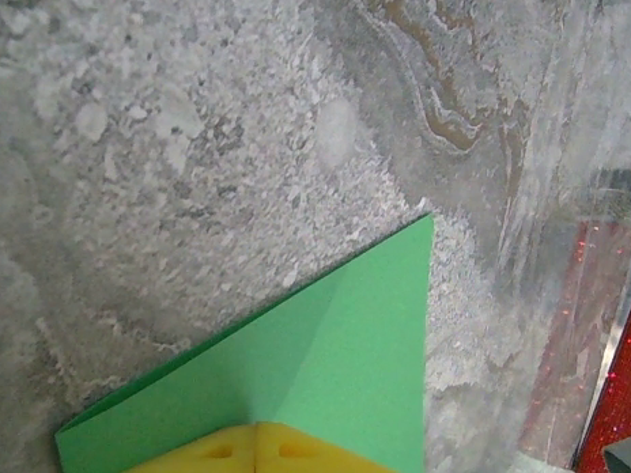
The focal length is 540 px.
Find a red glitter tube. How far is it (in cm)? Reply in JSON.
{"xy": [614, 205], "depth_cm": 28.4}
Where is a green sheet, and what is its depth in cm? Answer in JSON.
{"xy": [327, 362], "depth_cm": 10.8}
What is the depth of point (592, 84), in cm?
20.5
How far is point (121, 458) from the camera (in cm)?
7.4
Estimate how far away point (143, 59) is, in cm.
6.4
